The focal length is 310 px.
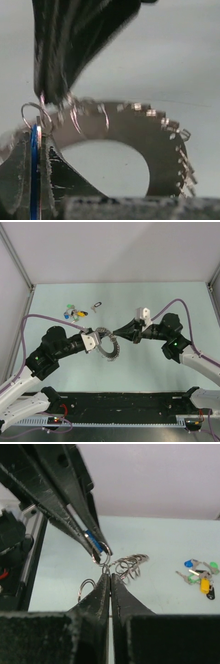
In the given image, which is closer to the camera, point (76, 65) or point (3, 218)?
point (3, 218)

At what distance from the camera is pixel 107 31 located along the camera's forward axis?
17.3 cm

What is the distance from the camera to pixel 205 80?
0.48 m

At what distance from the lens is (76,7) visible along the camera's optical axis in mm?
144

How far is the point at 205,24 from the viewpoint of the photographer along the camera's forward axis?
52.2cm

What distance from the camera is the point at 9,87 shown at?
1.903 feet

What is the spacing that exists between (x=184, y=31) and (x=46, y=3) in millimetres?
419

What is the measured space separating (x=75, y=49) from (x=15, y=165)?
0.08 meters

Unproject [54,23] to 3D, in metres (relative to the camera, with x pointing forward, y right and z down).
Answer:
(0.141, -0.026, -0.041)

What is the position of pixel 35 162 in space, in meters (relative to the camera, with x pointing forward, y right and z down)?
(0.104, -0.026, 0.018)

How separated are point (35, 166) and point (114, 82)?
1.387ft

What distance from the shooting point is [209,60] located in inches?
19.24

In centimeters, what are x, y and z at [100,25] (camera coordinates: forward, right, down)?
(16.9, -0.6, -4.6)

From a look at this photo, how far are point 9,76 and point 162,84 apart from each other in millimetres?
300

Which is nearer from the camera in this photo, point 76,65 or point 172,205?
point 172,205

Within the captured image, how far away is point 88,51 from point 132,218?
0.14 m

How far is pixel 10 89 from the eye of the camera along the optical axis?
22.71 inches

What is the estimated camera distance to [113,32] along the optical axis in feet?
0.58

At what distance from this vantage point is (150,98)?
0.49 metres

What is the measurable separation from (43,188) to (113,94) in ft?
1.41
